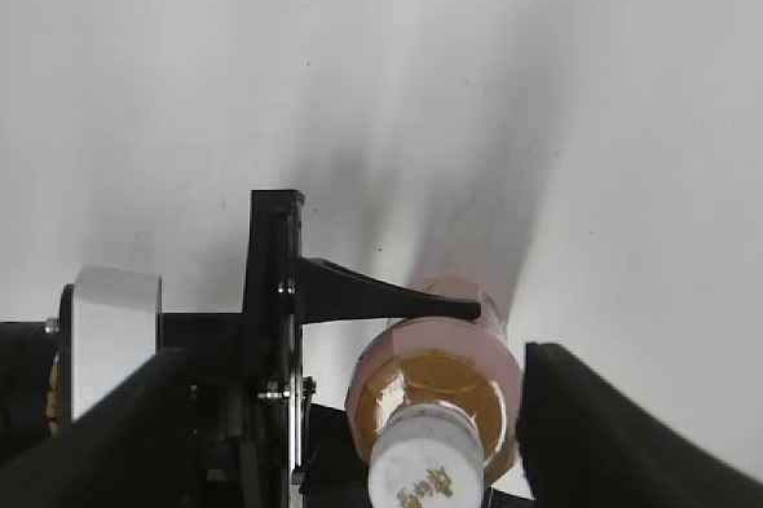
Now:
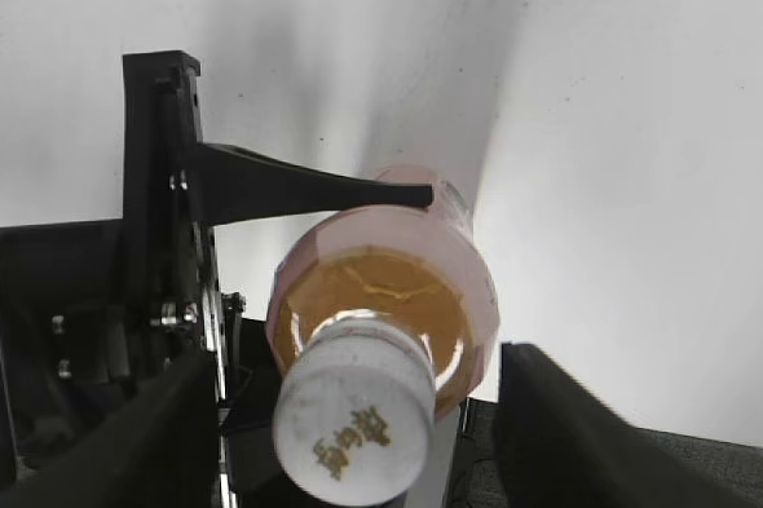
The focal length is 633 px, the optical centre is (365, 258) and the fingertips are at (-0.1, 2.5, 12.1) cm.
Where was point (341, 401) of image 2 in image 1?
[420, 461]
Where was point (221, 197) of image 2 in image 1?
[318, 301]
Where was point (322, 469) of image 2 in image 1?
out of view
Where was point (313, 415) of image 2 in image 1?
[399, 470]
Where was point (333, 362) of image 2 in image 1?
[414, 432]
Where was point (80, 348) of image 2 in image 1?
[205, 412]
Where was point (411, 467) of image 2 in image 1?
out of view
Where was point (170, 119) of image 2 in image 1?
[280, 239]
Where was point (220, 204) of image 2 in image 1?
[316, 307]
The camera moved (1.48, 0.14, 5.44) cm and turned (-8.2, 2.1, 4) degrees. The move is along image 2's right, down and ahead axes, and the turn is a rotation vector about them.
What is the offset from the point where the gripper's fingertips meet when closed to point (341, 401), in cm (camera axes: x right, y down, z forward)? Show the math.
In image 1: (420, 461)
Lens distortion: small
With the camera's turn undone = (420, 461) rotated by (8.2, -2.1, -4) degrees = (406, 361)
Shift in x = 406 - 341 = 65 px
Pixels from centre = 406 - 365 = 41 px
Depth = (focal length × move right - pixels from centre × move ahead) / shift = (633 × 1.48 - 41 × 5.44) / 65 = (936.84 - 223.04) / 65 = 713.8 / 65 = 11.0 cm
Right of the camera = (x - centre x) × depth / focal length = (341 - 365) × 11.0 / 633 = -0.4 cm
Down from the camera = (y - centre y) × depth / focal length = (401 - 258) × 11.0 / 633 = 2.5 cm
From the fingertips = (right, down, depth) - fingertips = (-0.4, 2.5, 11.0) - (-0.1, 2.5, 12.1) = (-0.3, 0.0, -1.1) cm
Between the fingers? yes
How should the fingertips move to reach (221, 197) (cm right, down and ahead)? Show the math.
In image 1: (318, 301)
Lens distortion: small
With the camera's turn undone = (318, 301) rotated by (8.2, -2.1, -4) degrees = (295, 214)
Shift in x = 295 - 221 = 74 px
Pixels from centre = 295 - 365 = -70 px
Depth = (focal length × move right - pixels from centre × move ahead) / shift = (633 × 1.48 - (-70) × 5.44) / 74 = (936.84 - (-380.8)) / 74 = 1317.64 / 74 = 17.8 cm
Right of the camera = (x - centre x) × depth / focal length = (221 - 365) × 17.8 / 633 = -4.0 cm
Down from the camera = (y - centre y) × depth / focal length = (197 - 258) × 17.8 / 633 = -1.7 cm
From the fingertips = (right, down, depth) - fingertips = (-4.0, -1.7, 17.8) - (-0.1, 2.5, 12.1) = (-3.9, -4.2, 5.7) cm
Between the fingers? no
